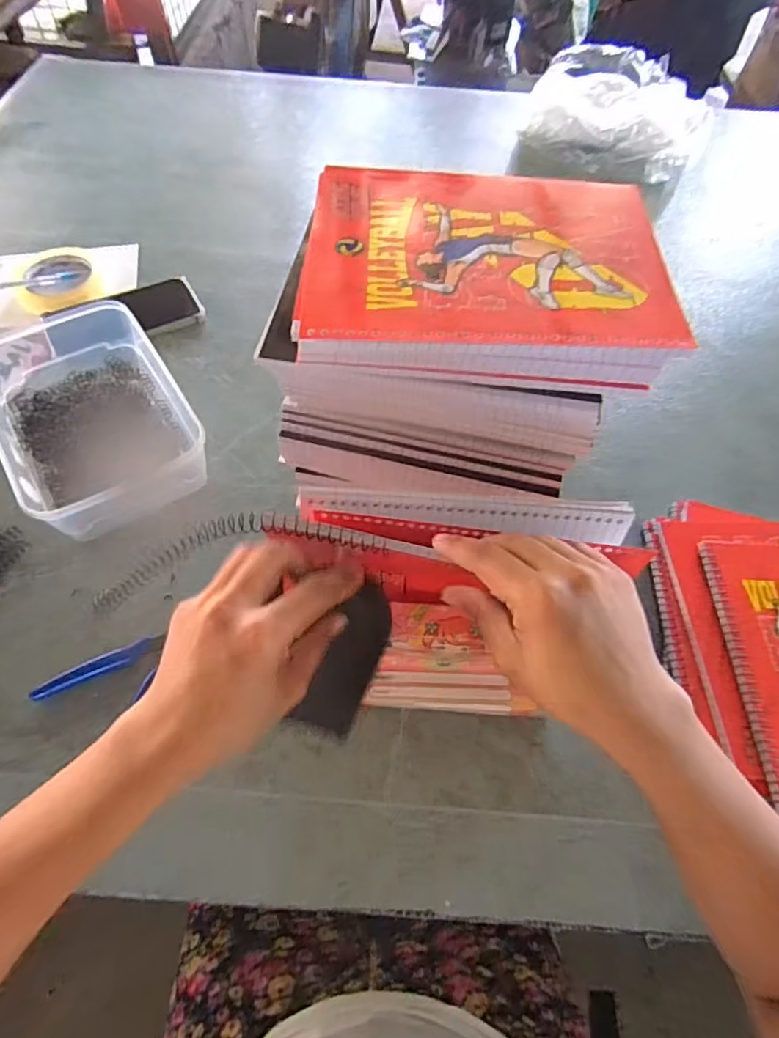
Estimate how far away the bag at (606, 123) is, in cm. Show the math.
Endpoints: (532, 89), (722, 107)
Physical size ≈ 31.6 cm
Size in the image = sqrt((722 - 532)^2 + (107 - 89)^2) = 191 px
Focal length ≈ 550 px
Distance = focal length * physical size / size in the image = 550 * 31.6 / 191 = 91.0 cm
